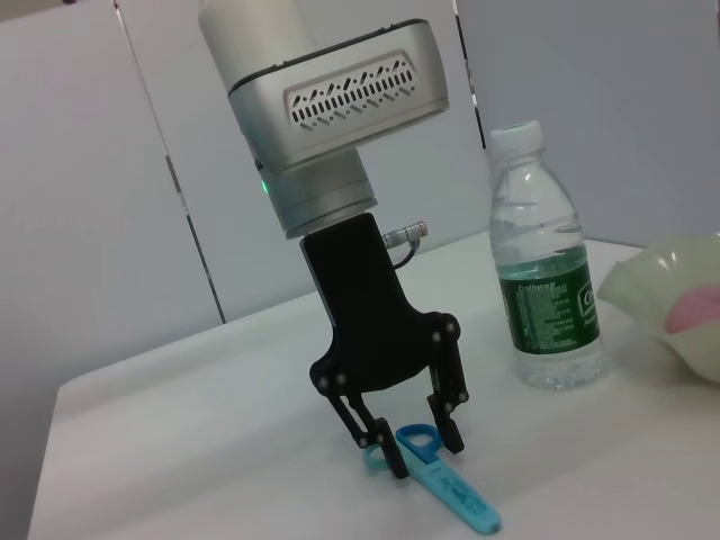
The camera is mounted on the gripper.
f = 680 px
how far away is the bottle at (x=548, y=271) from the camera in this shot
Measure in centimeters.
43.8 centimeters or so.
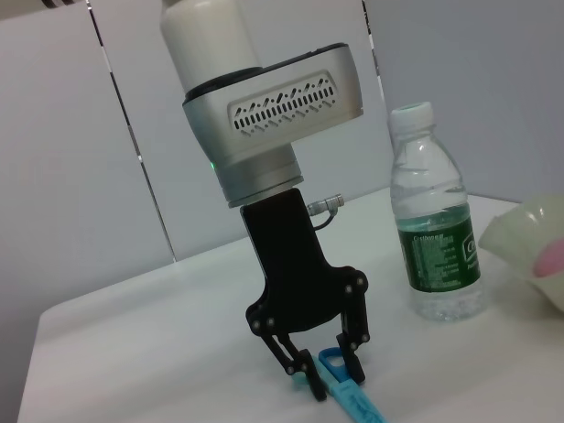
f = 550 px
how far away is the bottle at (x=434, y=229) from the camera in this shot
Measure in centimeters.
43.7 centimeters or so.
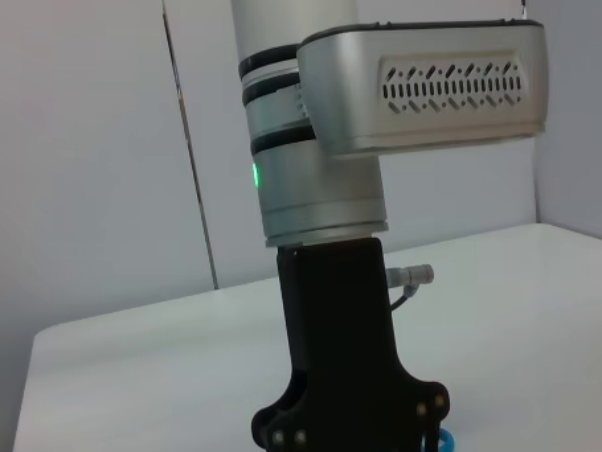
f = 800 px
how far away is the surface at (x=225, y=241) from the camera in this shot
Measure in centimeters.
91.5 centimeters or so.
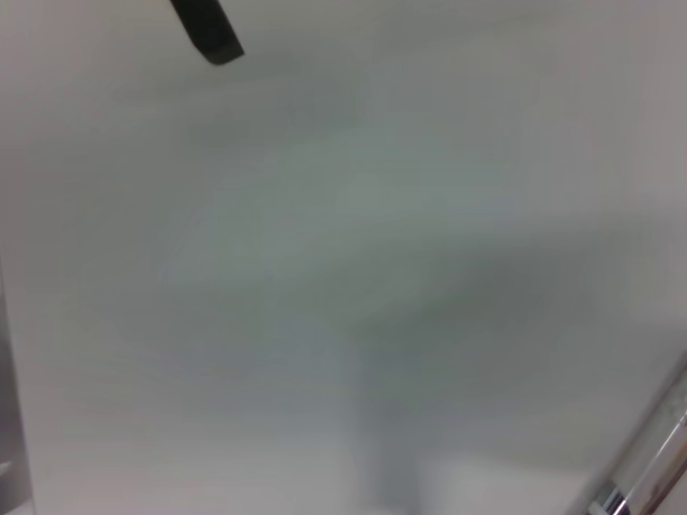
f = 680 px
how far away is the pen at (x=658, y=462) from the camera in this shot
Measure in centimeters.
17.8 centimeters or so.
